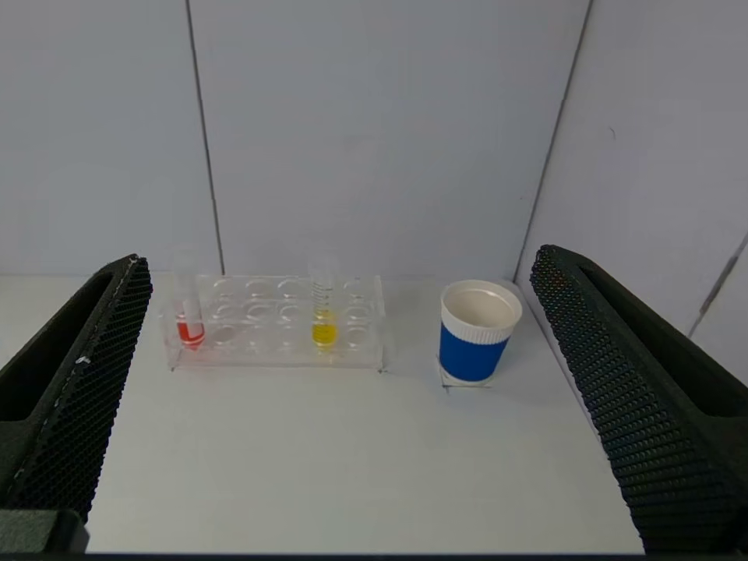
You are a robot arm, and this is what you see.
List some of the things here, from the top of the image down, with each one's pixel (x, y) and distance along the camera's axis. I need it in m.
1. tube with yellow liquid: [322, 267]; 0.689 m
2. tube with red liquid: [185, 303]; 0.549 m
3. blue and white cup: [479, 318]; 0.503 m

